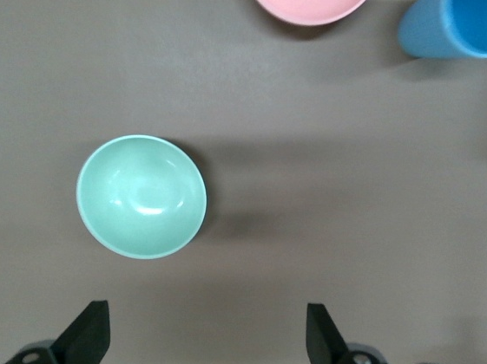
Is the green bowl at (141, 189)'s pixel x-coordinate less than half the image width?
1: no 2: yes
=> 2
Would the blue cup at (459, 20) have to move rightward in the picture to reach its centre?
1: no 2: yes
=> 1
